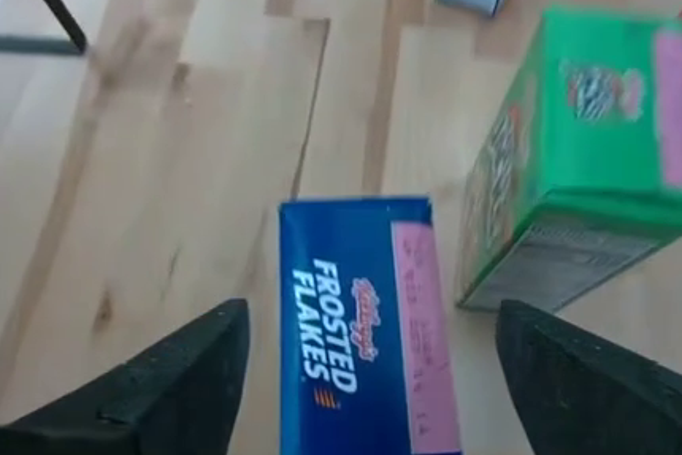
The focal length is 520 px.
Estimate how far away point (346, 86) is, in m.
0.30
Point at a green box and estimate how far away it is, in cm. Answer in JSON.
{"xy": [578, 148], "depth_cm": 14.0}
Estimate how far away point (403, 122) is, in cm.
28.8
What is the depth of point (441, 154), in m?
0.28
